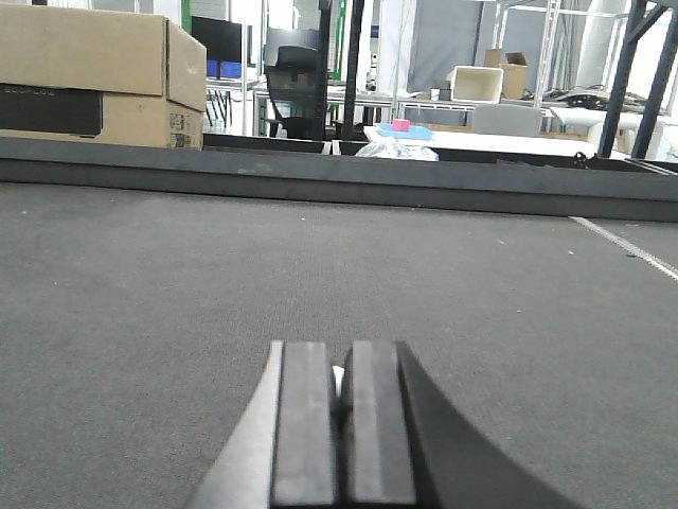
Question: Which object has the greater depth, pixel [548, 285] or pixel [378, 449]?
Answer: pixel [548, 285]

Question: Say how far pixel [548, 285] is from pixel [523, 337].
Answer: 6.2 inches

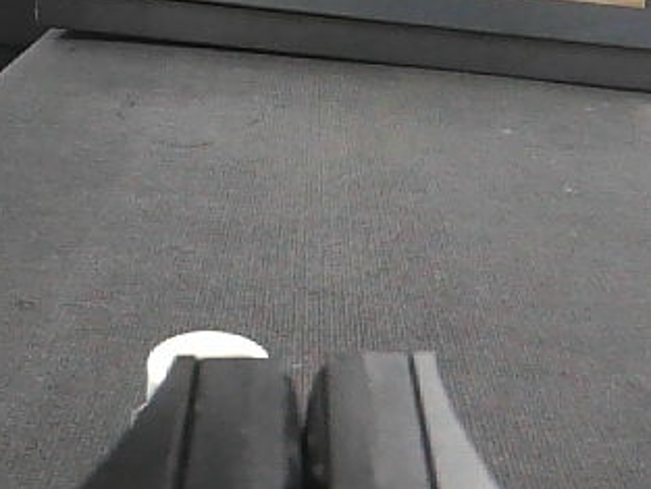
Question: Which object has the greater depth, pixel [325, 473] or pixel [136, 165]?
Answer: pixel [136, 165]

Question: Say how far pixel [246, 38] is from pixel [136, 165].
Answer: 11.1 inches

